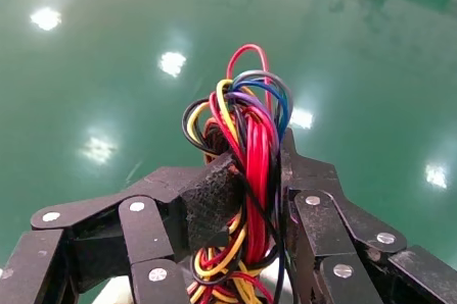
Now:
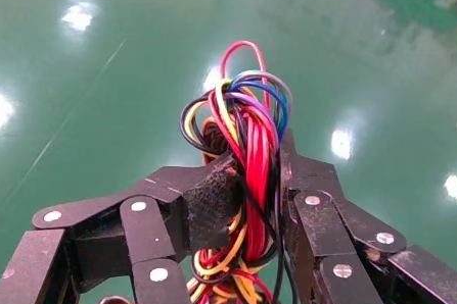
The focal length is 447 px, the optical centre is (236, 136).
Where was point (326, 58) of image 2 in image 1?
[410, 80]
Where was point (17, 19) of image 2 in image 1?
[124, 59]
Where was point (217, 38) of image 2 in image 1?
[302, 71]
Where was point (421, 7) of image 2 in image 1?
out of view
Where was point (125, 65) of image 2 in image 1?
hidden
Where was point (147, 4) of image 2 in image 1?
[234, 40]
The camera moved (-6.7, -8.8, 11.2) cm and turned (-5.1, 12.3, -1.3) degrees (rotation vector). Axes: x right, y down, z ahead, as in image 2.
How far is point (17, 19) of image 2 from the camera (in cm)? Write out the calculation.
In image 1: (124, 59)
Lens distortion: small
With the camera's turn undone = (124, 59) rotated by (5.1, -12.3, 1.3) degrees = (13, 5)
Parallax in y = 5 - 19 = -14 px
Pixels from centre = 5 - 136 = -131 px
Depth = (focal length * move down - pixels from centre * move ahead) / parallax = (447 * (-8.8) - (-131) * 11.2) / (-14) = (-3933.6 - (-1467.2)) / (-14) = -2466.4 / (-14) = 176.2 cm
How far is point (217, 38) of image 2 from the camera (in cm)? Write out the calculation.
In image 1: (302, 71)
Lens distortion: small
With the camera's turn undone = (302, 71) rotated by (5.1, -12.3, 1.3) degrees = (208, 31)
Parallax in x = 208 - 217 = -9 px, too small to triangulate
Estimated depth ~ 217.6 cm
